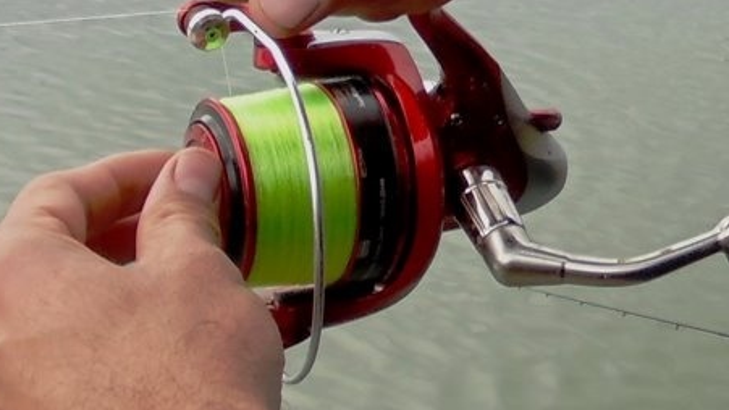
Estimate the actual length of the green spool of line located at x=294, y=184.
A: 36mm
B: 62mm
B
